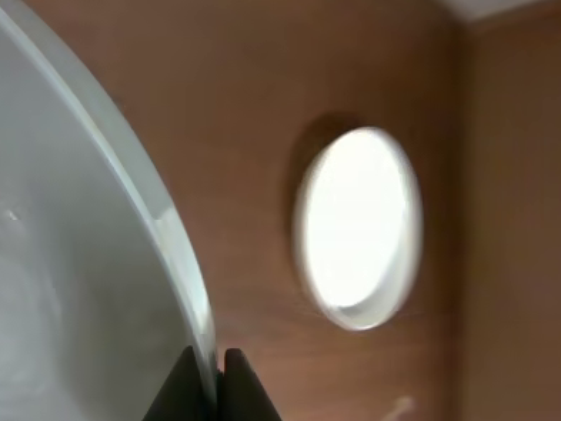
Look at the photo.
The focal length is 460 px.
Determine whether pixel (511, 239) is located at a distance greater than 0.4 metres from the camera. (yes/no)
Yes
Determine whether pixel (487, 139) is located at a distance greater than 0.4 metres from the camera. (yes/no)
Yes
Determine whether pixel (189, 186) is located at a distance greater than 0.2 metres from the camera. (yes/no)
Yes
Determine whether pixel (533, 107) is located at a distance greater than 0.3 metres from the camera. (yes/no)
Yes
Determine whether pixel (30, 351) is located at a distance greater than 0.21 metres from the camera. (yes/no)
No
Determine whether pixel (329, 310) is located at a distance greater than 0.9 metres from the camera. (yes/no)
No
